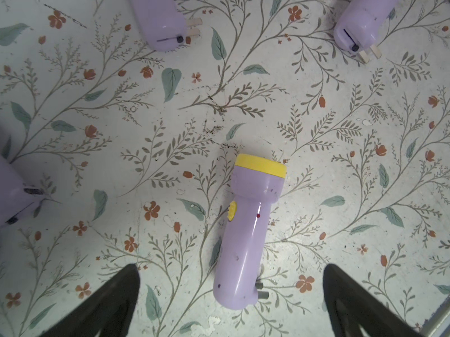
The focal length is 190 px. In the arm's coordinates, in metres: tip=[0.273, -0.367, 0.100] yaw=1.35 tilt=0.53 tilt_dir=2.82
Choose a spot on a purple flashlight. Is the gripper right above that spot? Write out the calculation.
Purple flashlight: pixel (247, 230)
Going straight down, the gripper lands at: (230, 235)
Error right in the picture: about 0.014 m
Error up in the picture: about 0.005 m
Picture right, in the arm's axes = (cos(yaw), sin(yaw)) = (cos(1.35), sin(1.35)) = (0.219, 0.976)
Picture up, in the arm's axes = (-sin(yaw), cos(yaw)) = (-0.976, 0.219)
Move = error right * picture right + error up * picture up = 0.014 * (0.219, 0.976) + 0.005 * (-0.976, 0.219) = (-0.002, 0.015) m
Goal = tip + move = (0.273, -0.367) + (-0.002, 0.015) = (0.271, -0.352) m
Length of the move = sqrt((-0.002)^2 + 0.015^2) = 0.015 m
Lined up (within 0.02 m)? 0.015 < 0.02, so yes
